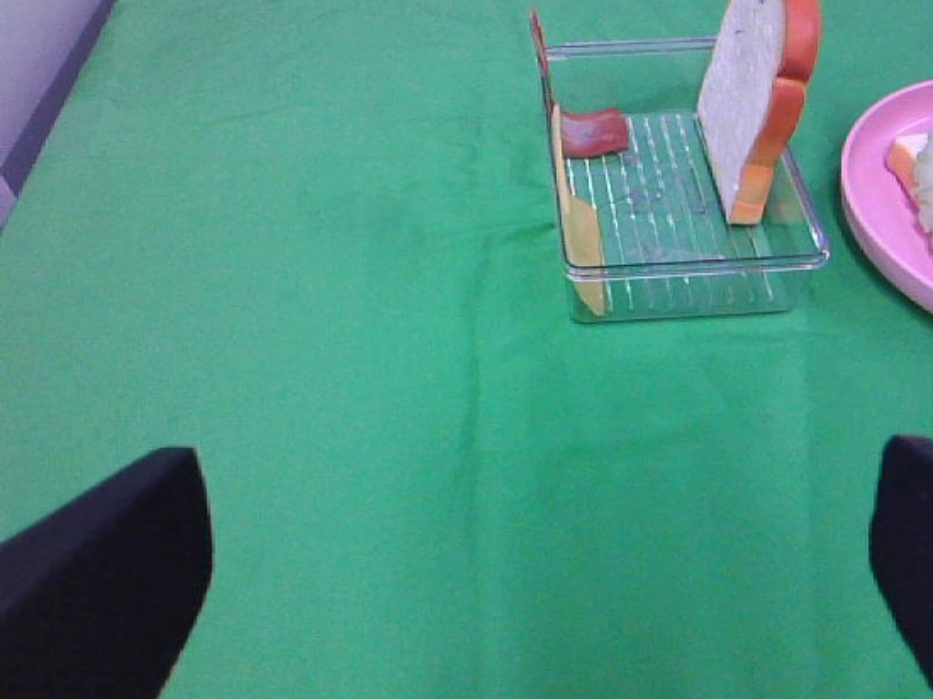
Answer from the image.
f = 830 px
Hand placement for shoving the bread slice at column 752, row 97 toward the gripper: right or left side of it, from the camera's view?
right
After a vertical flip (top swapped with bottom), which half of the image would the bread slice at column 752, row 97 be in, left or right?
right
